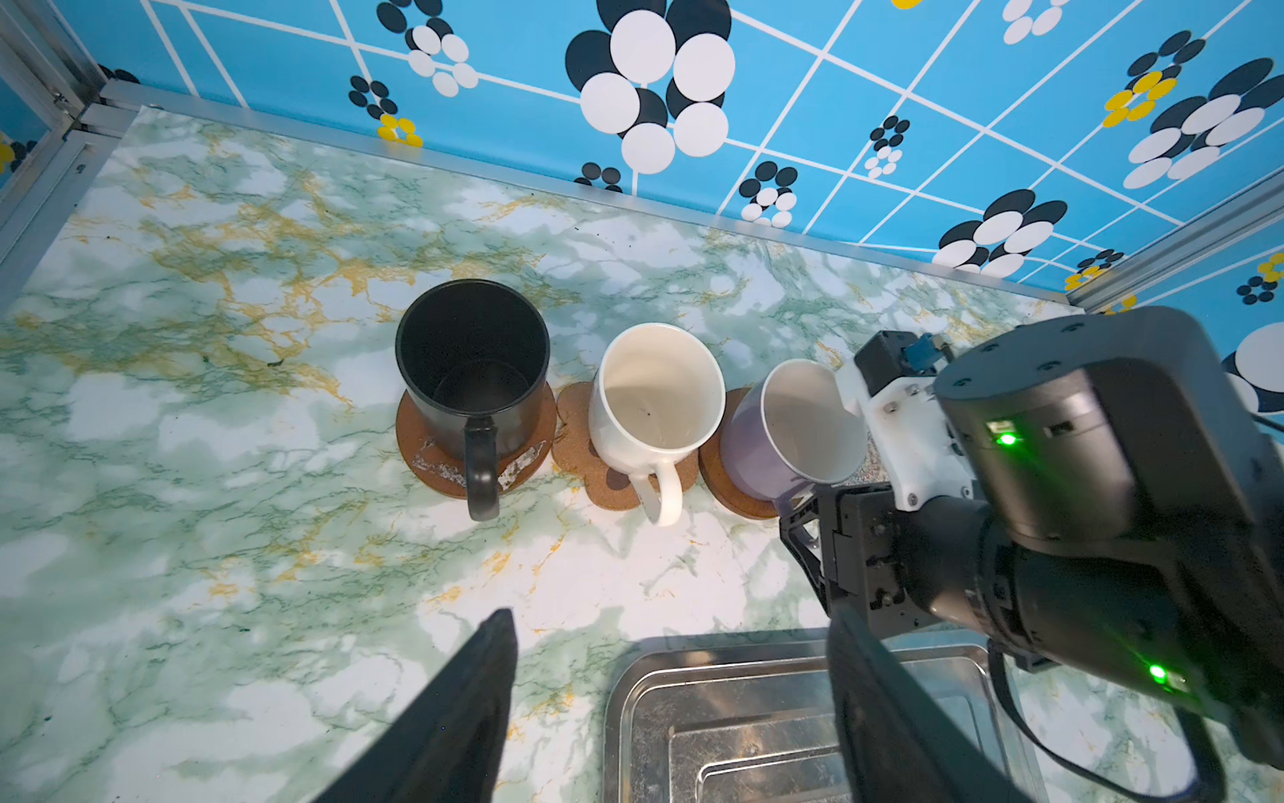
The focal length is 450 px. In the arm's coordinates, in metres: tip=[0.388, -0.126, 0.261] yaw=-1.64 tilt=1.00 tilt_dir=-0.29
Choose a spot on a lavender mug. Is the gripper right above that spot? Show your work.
Lavender mug: pixel (758, 445)
Spot straight below the gripper: (543, 636)
Error right in the picture ≈ 0.125 m
Error up in the picture ≈ 0.110 m
Picture right, in the arm's axes = (cos(yaw), sin(yaw)) = (cos(-1.64), sin(-1.64)) = (-0.069, -0.998)
Picture up, in the arm's axes = (-sin(yaw), cos(yaw)) = (0.998, -0.069)
Move = error right × picture right + error up × picture up = 0.125 × (-0.069, -0.998) + 0.110 × (0.998, -0.069) = (0.101, -0.132) m
Goal = tip + move = (0.388, -0.126) + (0.101, -0.132) = (0.489, -0.258) m
Length of the move = √(0.101² + (-0.132)²) = 0.166 m
Lined up (within 0.02 m)? 0.166 ≥ 0.02, so no
